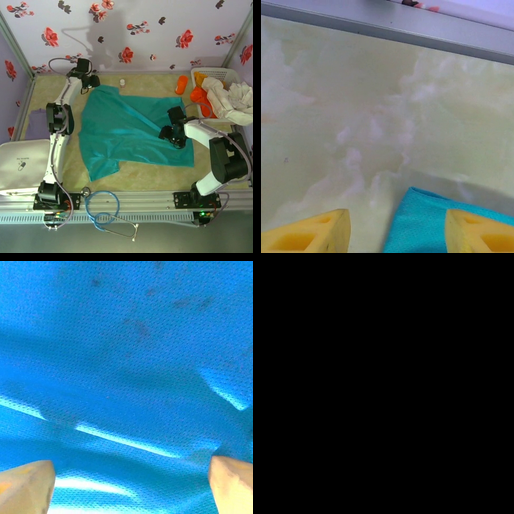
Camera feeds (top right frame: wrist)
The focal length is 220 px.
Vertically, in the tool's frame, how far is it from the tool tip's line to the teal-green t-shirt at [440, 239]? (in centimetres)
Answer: 3.5 down
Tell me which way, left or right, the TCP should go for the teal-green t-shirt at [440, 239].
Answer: right
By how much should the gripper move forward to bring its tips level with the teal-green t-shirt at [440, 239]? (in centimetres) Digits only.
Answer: 1.0
